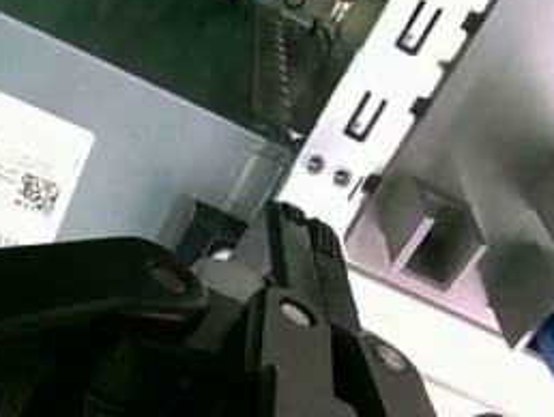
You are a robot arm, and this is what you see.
<question>Can you tell if the spot at pixel (482,93) is closer to the camera than the spot at pixel (7,112)? Write 1 for yes and 0 for no.</question>
<answer>0</answer>
<question>What's the as-the-crow-flies distance from the spot at pixel (316,310) to the spot at pixel (7,112) (m)? Leave out the unit.</question>
<answer>0.114</answer>
<question>camera to the spot at pixel (86,203) distance pls
In m, please. Leave out the unit.</question>
<answer>0.218</answer>
<question>Camera distance of the spot at pixel (316,310) (m)? Leave out the unit.</question>
<answer>0.128</answer>
<question>how far away is the spot at pixel (16,160) from the camera in this shot
In m, please. Leave out the unit.</question>
<answer>0.213</answer>
<question>i need the depth for the spot at pixel (192,170)
In m, please. Leave out the unit.</question>
<answer>0.215</answer>
<question>From this vantage point, how far off is the spot at pixel (80,231) (m)? Leave out the unit.</question>
<answer>0.221</answer>
<question>Taking depth into account, what's the distance between the spot at pixel (16,160) and the spot at pixel (80,231) (m)? Leave out the unit.</question>
<answer>0.024</answer>
